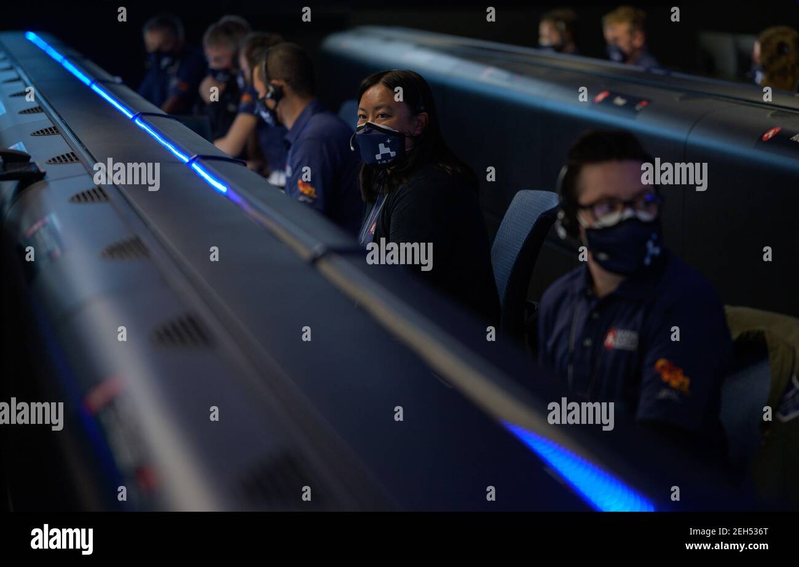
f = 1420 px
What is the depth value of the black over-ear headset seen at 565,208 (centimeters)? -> 227.3 centimeters
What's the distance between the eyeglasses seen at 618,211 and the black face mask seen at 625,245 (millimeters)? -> 56 millimeters
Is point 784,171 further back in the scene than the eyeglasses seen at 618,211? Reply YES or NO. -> YES
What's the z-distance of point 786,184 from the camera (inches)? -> 134.1 inches
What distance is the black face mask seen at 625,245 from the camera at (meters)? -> 2.193 meters
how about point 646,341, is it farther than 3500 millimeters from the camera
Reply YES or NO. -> NO
